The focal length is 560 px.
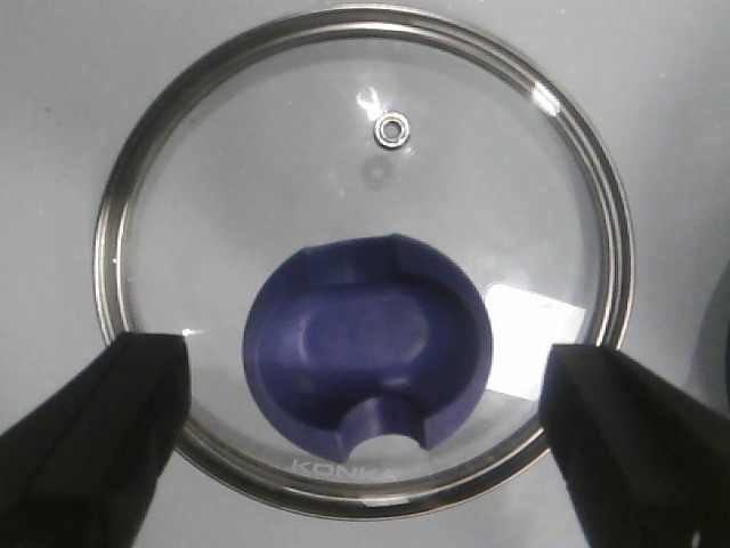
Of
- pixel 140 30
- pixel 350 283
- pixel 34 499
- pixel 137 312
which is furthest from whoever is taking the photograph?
pixel 137 312

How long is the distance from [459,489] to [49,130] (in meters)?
0.184

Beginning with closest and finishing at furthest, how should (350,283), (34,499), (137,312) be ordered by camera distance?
1. (34,499)
2. (350,283)
3. (137,312)

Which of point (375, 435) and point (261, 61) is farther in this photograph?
point (261, 61)

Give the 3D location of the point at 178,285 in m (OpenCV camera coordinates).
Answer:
(-0.064, 0.013, 0.190)

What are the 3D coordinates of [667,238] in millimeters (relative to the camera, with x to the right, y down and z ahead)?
(102, -4, 190)

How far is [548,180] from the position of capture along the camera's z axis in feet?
0.603

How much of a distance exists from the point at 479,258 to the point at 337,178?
0.181 ft

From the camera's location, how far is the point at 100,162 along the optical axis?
18.0 cm

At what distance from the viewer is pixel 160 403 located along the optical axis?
0.090 m

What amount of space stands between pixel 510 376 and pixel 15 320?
17.3 cm

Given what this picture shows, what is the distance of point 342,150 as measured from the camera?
0.591 ft

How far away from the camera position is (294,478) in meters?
0.205

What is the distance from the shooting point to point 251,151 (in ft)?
0.589

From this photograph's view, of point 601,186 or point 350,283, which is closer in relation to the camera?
point 350,283

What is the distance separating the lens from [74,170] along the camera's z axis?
18.0 centimetres

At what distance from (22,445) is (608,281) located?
17.0 centimetres

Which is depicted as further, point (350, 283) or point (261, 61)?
point (261, 61)

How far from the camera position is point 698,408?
0.263 feet

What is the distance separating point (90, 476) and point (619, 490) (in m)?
0.066

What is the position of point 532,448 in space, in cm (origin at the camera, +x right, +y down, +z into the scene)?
(5.9, 7.0, 19.9)

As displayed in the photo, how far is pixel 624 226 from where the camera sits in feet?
0.600

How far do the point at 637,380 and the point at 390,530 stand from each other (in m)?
0.160
